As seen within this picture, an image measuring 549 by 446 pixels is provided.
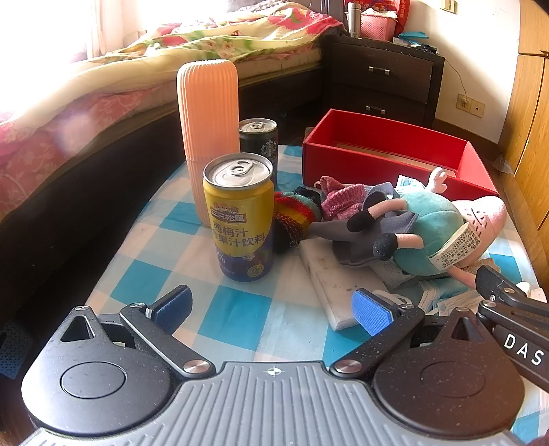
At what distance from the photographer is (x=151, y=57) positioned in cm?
37.1

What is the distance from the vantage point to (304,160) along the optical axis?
325mm

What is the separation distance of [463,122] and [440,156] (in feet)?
3.433

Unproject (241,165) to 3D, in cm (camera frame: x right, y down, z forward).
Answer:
(-2.5, -5.0, 18.7)

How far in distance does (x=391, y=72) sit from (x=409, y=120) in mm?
218

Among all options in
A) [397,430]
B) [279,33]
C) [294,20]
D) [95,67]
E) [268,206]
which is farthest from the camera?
[294,20]

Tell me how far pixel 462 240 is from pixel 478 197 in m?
0.163

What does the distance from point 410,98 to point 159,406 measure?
44.71 inches

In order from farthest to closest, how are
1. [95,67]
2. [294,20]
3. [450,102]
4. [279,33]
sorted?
[450,102] > [294,20] > [279,33] > [95,67]

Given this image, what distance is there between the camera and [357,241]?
0.196 m

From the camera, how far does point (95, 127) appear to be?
33.3cm

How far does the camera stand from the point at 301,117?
3.803 feet

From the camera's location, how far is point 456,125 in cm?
104.3

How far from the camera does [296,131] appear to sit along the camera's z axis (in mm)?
1108

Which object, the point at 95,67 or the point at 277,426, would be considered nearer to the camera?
the point at 277,426

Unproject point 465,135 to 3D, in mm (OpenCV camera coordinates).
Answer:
(1030, -526, 1027)

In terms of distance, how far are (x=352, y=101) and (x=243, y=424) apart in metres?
1.183

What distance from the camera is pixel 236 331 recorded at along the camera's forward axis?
0.665ft

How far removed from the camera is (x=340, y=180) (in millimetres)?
322

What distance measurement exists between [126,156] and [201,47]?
13.07 inches

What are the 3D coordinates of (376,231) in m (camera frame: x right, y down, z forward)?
(0.077, -0.001, 0.183)

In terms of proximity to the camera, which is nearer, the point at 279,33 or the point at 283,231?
the point at 283,231

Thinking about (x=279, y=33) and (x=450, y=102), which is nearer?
(x=279, y=33)
